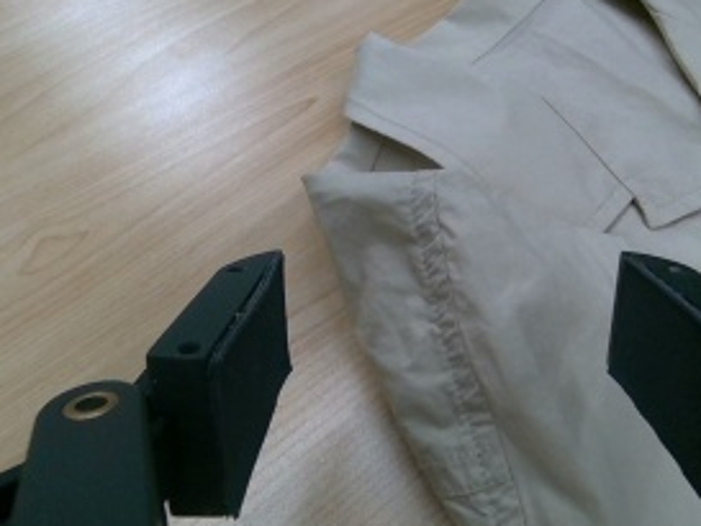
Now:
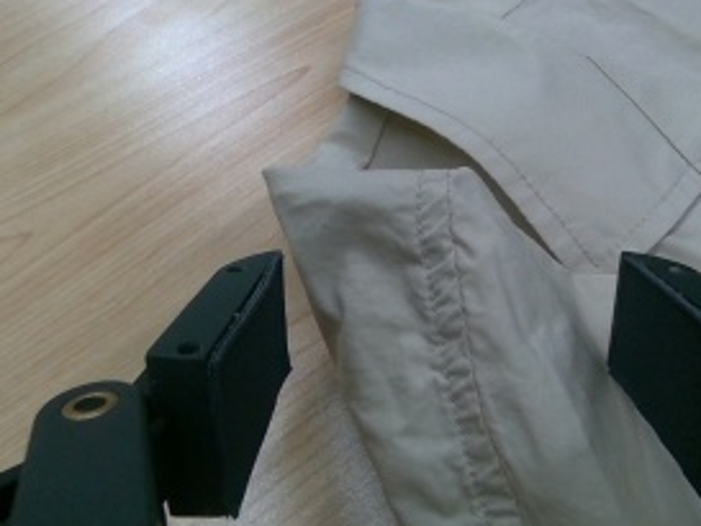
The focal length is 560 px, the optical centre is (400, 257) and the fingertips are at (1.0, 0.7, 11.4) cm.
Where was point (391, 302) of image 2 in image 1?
[399, 273]
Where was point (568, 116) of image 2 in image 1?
[526, 144]
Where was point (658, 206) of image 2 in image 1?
[595, 214]
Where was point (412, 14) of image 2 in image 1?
[402, 59]
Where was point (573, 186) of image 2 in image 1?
[530, 198]
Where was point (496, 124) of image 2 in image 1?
[470, 149]
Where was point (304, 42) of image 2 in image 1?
[310, 77]
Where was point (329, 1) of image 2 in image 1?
[331, 42]
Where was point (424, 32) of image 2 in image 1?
[413, 74]
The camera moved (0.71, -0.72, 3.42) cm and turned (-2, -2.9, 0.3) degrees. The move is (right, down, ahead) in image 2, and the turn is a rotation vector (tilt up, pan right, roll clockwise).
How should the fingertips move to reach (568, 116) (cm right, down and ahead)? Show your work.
In image 1: (526, 144)
Lens distortion: small
With the camera's turn undone = (526, 144) rotated by (2, 2.9, -0.3) degrees = (557, 121)
Shift in x = 557 - 568 = -11 px
Pixels from centre = 557 - 400 = 157 px
Depth = (focal length × move right - pixels from centre × move ahead) / shift = (560 × 0.71 - 157 × 3.42) / (-11) = (397.6 - 536.94) / (-11) = -139.34 / (-11) = 12.7 cm
Right of the camera = (x - centre x) × depth / focal length = (568 - 400) × 12.7 / 560 = 3.8 cm
Down from the camera = (y - centre y) × depth / focal length = (116 - 257) × 12.7 / 560 = -3.2 cm
Offset = (right, down, depth) - fingertips = (3.8, -3.2, 12.7) - (1.0, 0.7, 11.4) = (2.8, -3.9, 1.3) cm
Between the fingers? no
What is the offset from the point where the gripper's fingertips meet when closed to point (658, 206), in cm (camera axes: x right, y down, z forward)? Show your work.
In image 1: (595, 214)
Lens distortion: small
With the camera's turn undone = (595, 214) rotated by (2, 2.9, -0.3) degrees = (628, 192)
Shift in x = 628 - 658 = -30 px
Pixels from centre = 628 - 400 = 228 px
Depth = (focal length × move right - pixels from centre × move ahead) / shift = (560 × 0.71 - 228 × 3.42) / (-30) = (397.6 - 779.76) / (-30) = -382.16 / (-30) = 12.7 cm
Right of the camera = (x - centre x) × depth / focal length = (658 - 400) × 12.7 / 560 = 5.9 cm
Down from the camera = (y - centre y) × depth / focal length = (206 - 257) × 12.7 / 560 = -1.2 cm
Offset = (right, down, depth) - fingertips = (5.9, -1.2, 12.7) - (1.0, 0.7, 11.4) = (4.9, -1.9, 1.3) cm
Between the fingers? no
